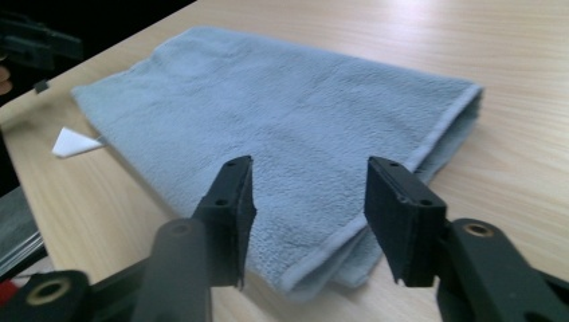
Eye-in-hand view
For this image, is point (316, 16) less than 800 millimeters away from the camera? Reply YES or NO.
YES
Guess how far point (416, 254) is from the lens. Answer in mm. No need to be exact. Just the number.
71
Looking from the camera, how much further away is point (333, 77) than point (317, 289)? Answer in mm. No need to be exact. Just the number.
118
Answer this for the image: point (281, 61) closer to the camera than point (381, 277)? Reply YES or NO.
NO
Compute the norm of the vector from point (317, 289) to point (27, 44). Answer in mm. No need to be exact. Just the number.
353
Estimate the camera's range to point (27, 44). Answer in mm. No need to be exact. Just the number.
286
